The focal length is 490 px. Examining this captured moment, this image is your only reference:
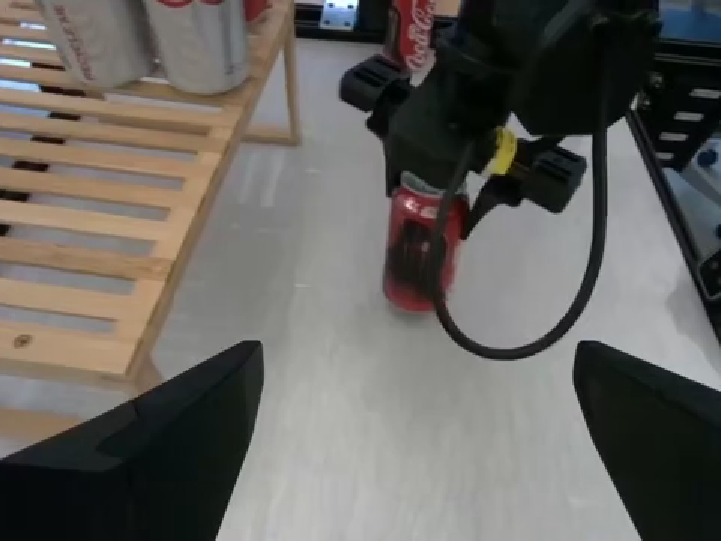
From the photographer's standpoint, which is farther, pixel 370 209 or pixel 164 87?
pixel 370 209

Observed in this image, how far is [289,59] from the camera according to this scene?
0.504 meters

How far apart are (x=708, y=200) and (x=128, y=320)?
211.1 centimetres

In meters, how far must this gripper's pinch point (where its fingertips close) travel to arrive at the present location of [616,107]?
0.193

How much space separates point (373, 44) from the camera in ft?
2.423

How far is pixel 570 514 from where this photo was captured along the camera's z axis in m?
0.366

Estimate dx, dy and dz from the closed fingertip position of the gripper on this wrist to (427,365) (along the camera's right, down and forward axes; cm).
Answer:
(4.7, 6.5, 32.4)

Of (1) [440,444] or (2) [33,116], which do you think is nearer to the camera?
(2) [33,116]

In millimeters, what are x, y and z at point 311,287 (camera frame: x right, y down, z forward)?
(-47, 17, 477)

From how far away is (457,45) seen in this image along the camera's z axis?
0.894 feet

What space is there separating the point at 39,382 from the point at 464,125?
394mm

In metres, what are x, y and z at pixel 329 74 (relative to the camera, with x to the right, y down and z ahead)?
(-0.043, -0.277, 0.688)

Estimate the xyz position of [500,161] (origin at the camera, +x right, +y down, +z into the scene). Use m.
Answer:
(0.087, -0.068, 0.301)

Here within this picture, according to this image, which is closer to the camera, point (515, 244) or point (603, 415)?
point (603, 415)

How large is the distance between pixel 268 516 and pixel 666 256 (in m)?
0.479

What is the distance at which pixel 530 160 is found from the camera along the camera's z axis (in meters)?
0.328

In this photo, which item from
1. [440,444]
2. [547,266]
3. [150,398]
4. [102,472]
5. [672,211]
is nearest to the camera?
[102,472]

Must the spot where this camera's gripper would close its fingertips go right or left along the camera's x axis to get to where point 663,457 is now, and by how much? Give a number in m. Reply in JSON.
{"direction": "right", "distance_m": 0.036}

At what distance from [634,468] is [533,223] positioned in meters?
0.488

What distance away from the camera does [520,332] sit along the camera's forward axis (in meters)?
0.458

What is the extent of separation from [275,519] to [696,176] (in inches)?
76.75

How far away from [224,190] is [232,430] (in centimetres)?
49.1

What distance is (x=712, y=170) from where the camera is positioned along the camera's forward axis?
1.872 metres

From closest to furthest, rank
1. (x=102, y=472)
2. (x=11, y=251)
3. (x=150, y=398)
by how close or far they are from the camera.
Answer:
(x=102, y=472)
(x=150, y=398)
(x=11, y=251)

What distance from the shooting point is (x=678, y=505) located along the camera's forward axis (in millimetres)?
73

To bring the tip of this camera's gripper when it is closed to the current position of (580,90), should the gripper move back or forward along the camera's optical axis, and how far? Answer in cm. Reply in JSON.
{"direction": "forward", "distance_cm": 11.8}

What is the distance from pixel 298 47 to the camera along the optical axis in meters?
0.725
